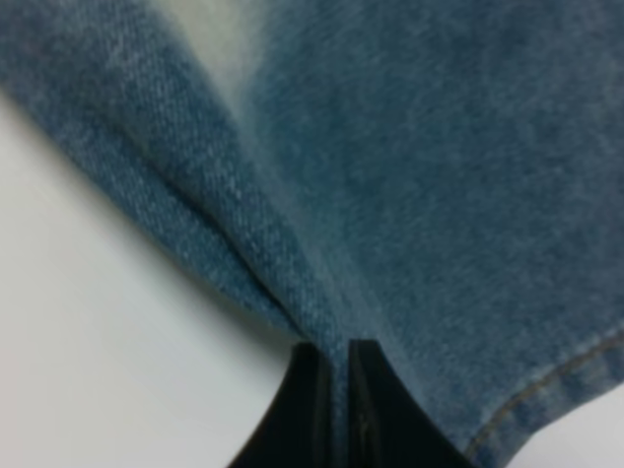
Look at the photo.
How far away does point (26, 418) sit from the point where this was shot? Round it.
17 cm

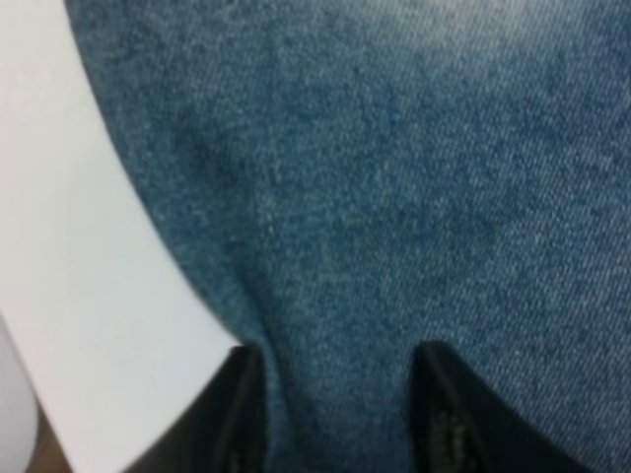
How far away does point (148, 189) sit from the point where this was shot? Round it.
11 cm

